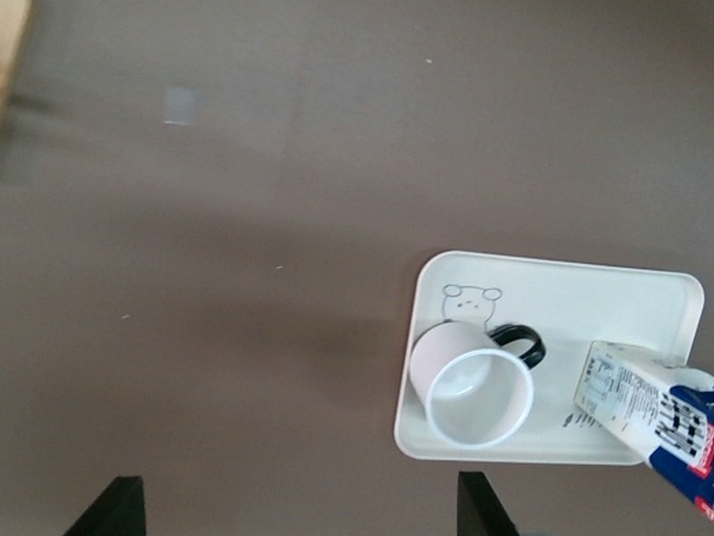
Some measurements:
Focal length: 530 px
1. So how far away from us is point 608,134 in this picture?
20.0 in
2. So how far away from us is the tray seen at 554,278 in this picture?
20.9 in
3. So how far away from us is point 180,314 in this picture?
19.0 in
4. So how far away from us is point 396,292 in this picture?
20.1 in
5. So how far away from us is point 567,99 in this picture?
19.5 in
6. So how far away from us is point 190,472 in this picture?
20.4 in
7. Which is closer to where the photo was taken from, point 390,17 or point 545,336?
point 390,17
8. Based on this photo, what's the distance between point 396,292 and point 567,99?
9.3 in
